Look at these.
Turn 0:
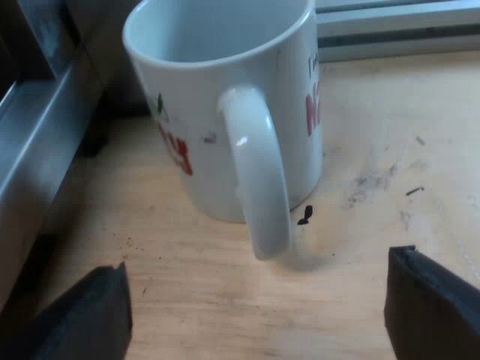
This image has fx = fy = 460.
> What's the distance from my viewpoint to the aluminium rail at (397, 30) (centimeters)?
30.0 centimeters.
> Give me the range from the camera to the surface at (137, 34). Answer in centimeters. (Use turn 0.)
20.1 centimeters.
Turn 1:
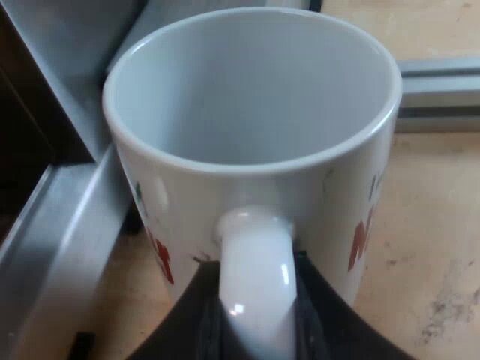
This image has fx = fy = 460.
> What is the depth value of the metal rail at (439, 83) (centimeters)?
25.4 centimeters.
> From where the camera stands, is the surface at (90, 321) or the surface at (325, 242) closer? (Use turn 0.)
The surface at (90, 321).
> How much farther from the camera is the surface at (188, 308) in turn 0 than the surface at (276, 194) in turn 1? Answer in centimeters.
9.9 centimeters.
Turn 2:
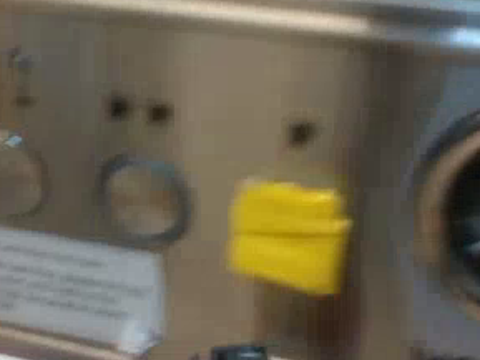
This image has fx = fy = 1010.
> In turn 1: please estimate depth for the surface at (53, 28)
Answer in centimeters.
20.5 centimeters.
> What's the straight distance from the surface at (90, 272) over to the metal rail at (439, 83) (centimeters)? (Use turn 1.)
20.9 centimeters.
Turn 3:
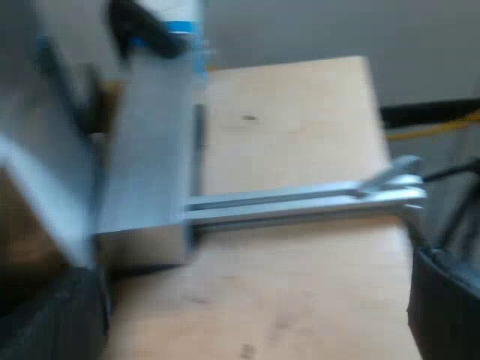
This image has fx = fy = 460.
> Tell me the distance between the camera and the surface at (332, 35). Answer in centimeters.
116.9 centimeters.
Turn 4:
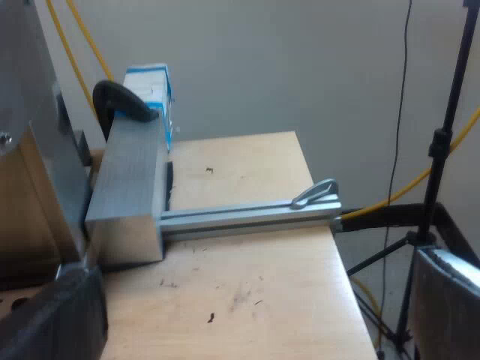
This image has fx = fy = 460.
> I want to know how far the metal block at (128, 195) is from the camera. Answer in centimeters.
56.6 centimeters.
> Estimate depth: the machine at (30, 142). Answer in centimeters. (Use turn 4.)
43.0 centimeters.
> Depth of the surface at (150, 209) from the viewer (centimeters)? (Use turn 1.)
12.8 centimeters.
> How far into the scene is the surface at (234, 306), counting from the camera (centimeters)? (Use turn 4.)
51.7 centimeters.
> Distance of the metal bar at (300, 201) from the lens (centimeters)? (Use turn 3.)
48.0 centimeters.
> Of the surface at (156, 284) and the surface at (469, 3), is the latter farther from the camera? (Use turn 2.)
Nope.
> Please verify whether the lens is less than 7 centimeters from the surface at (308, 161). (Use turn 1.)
Nope.
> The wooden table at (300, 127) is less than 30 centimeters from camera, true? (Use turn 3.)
Nope.
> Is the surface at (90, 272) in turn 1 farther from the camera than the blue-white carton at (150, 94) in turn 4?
Nope.
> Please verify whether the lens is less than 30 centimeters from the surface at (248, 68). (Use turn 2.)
Yep.
